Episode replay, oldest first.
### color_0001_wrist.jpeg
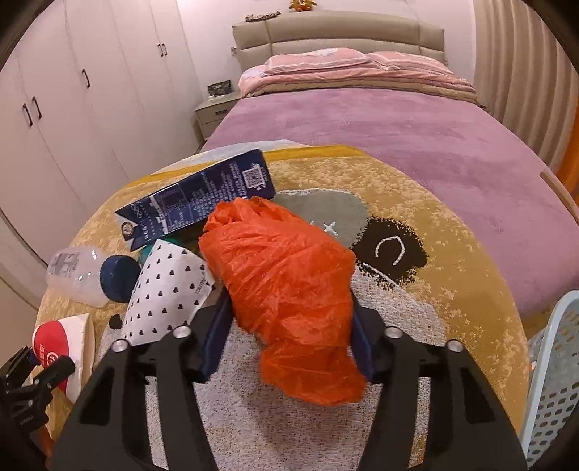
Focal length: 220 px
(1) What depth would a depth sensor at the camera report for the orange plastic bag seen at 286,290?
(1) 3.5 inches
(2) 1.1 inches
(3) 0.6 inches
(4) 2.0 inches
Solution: 1
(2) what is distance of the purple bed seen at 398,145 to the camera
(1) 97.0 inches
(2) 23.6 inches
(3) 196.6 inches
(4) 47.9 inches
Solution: 2
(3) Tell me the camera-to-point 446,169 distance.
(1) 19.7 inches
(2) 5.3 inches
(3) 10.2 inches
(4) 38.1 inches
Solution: 1
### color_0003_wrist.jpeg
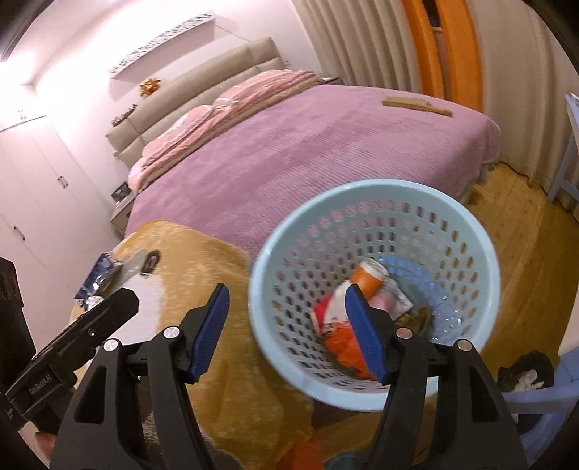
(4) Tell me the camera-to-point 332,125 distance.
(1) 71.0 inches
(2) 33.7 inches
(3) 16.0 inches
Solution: 2
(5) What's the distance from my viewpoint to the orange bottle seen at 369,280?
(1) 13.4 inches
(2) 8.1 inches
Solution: 1
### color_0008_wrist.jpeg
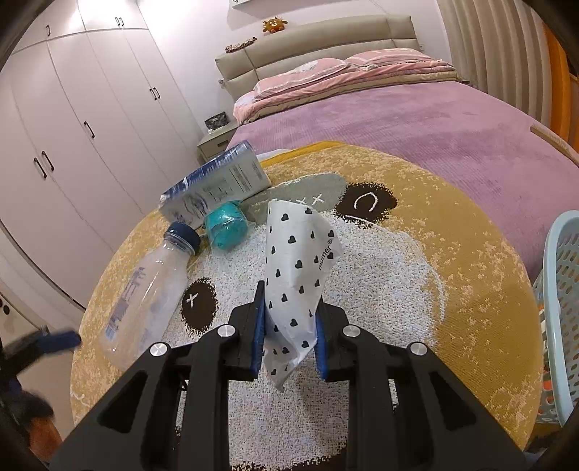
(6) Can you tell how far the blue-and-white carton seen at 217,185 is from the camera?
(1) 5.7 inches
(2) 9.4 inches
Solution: 2
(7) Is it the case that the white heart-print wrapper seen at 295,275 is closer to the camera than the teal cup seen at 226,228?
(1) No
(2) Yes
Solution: 2
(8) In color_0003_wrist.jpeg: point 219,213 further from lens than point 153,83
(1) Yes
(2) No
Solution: 2
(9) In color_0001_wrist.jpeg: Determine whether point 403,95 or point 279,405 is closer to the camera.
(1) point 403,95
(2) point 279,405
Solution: 2
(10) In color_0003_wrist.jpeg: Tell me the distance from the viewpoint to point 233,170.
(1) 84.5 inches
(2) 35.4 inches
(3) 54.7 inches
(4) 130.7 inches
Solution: 2
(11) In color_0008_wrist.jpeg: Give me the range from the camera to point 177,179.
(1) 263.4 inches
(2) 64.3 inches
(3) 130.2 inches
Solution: 2
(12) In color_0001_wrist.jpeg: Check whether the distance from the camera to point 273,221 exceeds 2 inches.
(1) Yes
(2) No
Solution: 1
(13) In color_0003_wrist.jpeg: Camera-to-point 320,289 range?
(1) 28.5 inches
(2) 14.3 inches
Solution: 2
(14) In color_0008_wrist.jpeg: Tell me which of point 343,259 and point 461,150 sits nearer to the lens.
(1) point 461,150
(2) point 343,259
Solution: 2
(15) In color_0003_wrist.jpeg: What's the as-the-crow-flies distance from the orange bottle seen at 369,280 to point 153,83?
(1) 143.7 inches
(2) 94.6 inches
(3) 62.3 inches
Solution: 2
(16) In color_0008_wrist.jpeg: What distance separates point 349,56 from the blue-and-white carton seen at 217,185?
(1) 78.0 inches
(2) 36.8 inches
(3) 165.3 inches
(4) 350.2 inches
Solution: 1
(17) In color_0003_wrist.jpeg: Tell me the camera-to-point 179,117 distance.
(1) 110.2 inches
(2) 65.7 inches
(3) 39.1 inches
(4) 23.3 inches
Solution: 2
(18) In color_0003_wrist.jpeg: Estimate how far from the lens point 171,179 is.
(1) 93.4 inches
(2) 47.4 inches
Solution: 2
